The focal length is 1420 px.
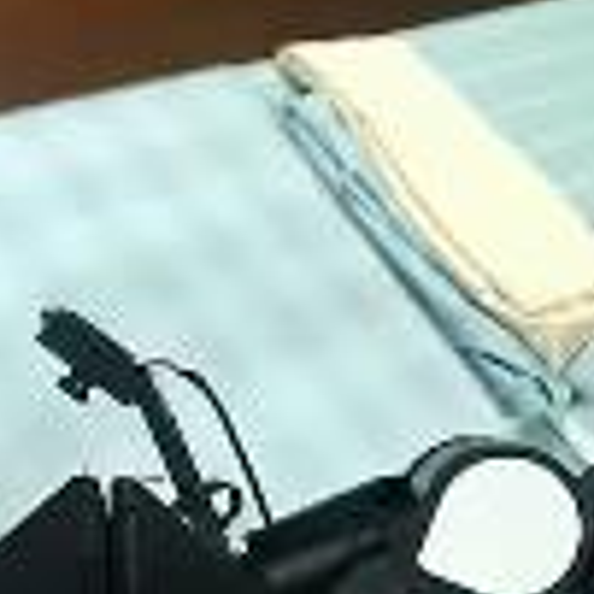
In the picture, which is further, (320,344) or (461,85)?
(461,85)

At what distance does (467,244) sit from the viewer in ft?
3.659

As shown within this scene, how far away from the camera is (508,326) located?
107.7cm

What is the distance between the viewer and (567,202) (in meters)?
1.294

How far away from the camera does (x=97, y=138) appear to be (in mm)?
999

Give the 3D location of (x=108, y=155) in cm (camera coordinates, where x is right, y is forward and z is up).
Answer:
(-13.3, 99.4, 10.0)

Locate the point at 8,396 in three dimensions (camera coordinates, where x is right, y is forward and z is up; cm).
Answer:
(-16.4, 79.5, -5.7)

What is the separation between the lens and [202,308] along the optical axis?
940 mm

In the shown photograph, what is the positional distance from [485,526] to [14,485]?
0.268m

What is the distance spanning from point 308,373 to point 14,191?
0.757ft

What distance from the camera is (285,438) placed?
902 millimetres

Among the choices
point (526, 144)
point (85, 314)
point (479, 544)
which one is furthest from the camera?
point (526, 144)

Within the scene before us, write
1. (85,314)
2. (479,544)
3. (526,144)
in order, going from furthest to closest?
1. (526,144)
2. (85,314)
3. (479,544)

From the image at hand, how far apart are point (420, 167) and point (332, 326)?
21.3 cm

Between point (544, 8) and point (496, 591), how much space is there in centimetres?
105.3

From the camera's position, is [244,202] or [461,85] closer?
[244,202]

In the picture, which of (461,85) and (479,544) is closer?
(479,544)

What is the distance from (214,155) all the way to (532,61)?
506mm

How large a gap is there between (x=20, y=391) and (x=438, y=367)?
0.352 metres

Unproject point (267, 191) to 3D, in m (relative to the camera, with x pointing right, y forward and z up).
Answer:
(-0.022, 1.072, 0.080)

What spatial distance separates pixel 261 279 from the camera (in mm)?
997

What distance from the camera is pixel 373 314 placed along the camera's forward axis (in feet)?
3.415

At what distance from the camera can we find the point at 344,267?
1062 mm
